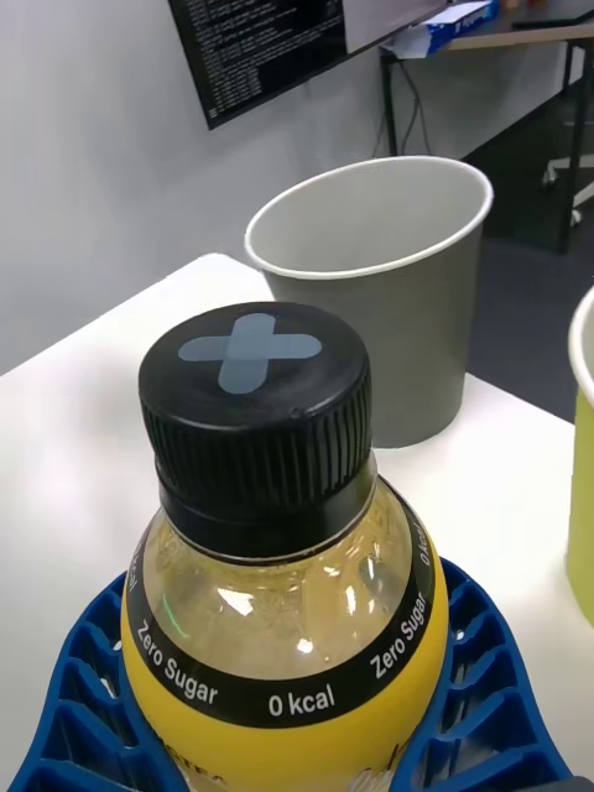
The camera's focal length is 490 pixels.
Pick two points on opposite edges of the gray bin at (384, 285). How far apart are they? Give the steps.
Physical size ≈ 23.2 cm
Edge pixels: (335, 170), (466, 364)
Size in the image = sqrt((466 - 335)^2 + (364 - 170)^2) = 234 px
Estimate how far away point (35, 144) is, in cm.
140.7
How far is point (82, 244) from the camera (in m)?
1.612
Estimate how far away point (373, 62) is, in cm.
194.5
